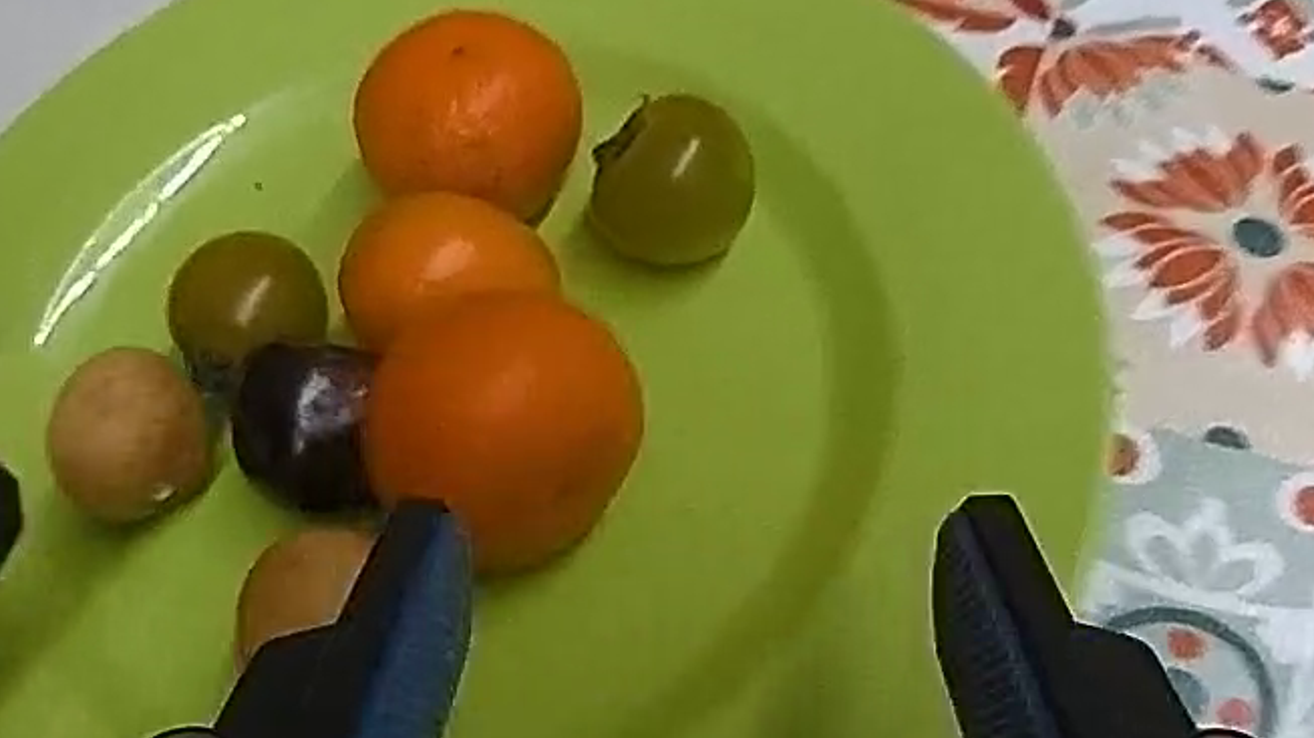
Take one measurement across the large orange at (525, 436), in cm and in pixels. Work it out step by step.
Real span ≈ 3.7 cm
Opposite edges: (391, 342), (614, 498)
Span in the image = √((614 - 391)² + (498 - 342)²) = 272 px
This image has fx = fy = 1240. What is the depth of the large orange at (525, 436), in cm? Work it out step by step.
Depth = focal length × real span / span in the image = 1240 × 3.7 / 272 = 16.9 cm
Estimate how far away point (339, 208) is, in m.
0.231
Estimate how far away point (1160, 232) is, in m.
0.219
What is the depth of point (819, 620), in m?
0.163
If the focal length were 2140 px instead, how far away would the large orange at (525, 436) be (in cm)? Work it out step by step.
Depth = focal length × real span / span in the image = 2140 × 3.7 / 272 = 29.1 cm
